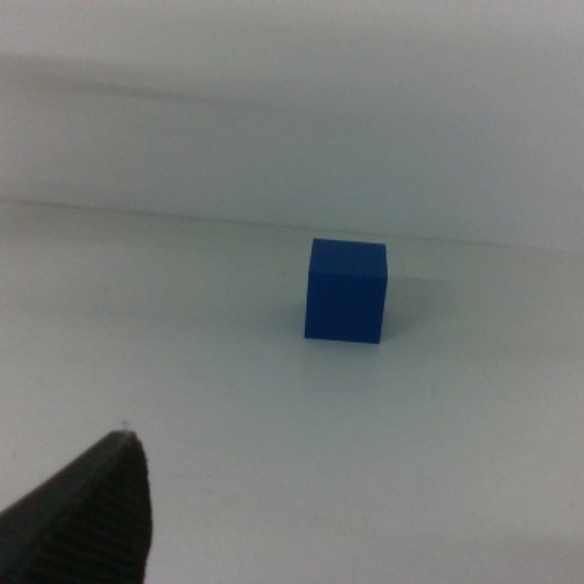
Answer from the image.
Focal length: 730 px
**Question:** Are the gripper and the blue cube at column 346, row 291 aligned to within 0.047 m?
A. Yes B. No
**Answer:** B

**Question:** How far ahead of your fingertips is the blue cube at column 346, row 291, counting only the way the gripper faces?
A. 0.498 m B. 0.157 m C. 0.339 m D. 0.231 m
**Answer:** C

